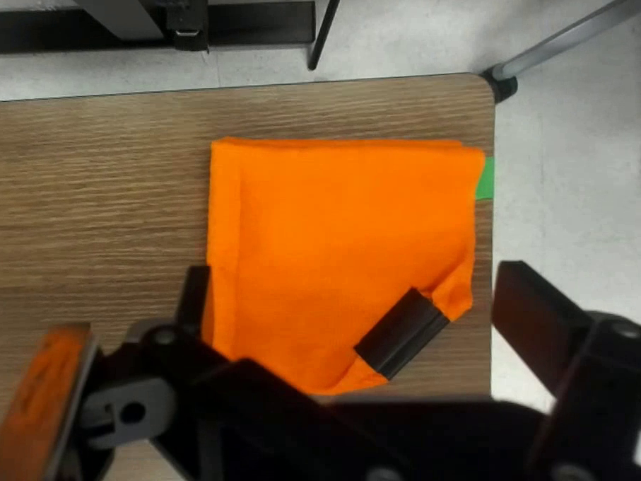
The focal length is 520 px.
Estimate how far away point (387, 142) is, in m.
0.298
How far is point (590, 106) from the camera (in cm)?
100.0
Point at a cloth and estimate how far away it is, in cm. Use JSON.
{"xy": [343, 214], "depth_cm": 30.2}
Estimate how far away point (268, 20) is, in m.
0.901
